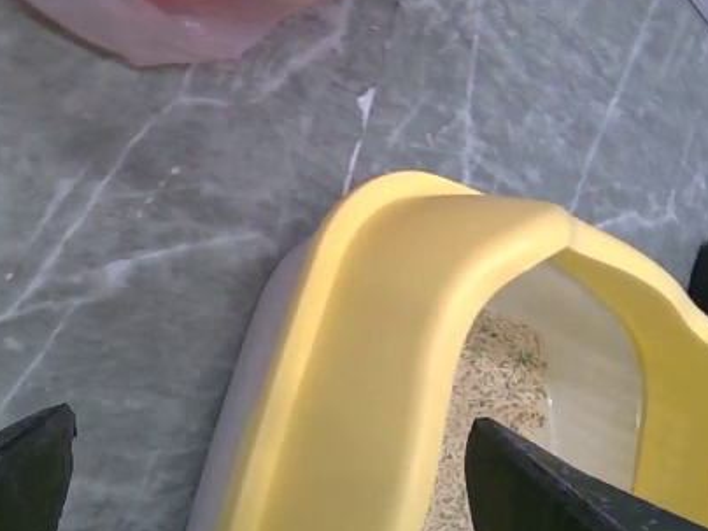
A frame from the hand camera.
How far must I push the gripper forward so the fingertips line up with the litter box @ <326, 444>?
58 mm

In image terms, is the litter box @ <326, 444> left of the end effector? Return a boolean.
False

